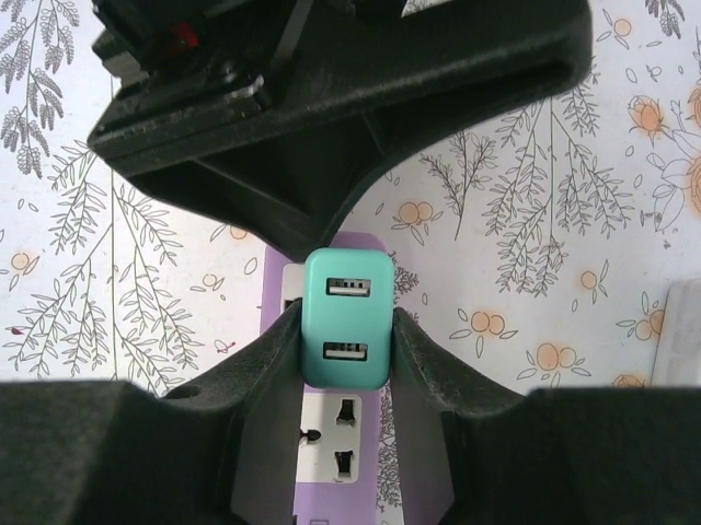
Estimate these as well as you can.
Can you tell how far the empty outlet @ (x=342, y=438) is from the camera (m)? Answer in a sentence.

Looking through the camera, the empty outlet @ (x=342, y=438) is about 0.163 m away.

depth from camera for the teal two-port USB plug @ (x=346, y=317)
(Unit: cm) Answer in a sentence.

The range from the camera to the teal two-port USB plug @ (x=346, y=317) is 12.0 cm.

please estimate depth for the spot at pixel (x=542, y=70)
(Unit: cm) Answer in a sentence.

The distance between the lens and the spot at pixel (x=542, y=70) is 6.5 cm.

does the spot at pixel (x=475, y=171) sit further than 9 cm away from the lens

yes

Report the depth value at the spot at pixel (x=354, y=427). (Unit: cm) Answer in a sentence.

The camera sees the spot at pixel (x=354, y=427) at a depth of 16.3 cm.

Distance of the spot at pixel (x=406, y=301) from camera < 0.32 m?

yes

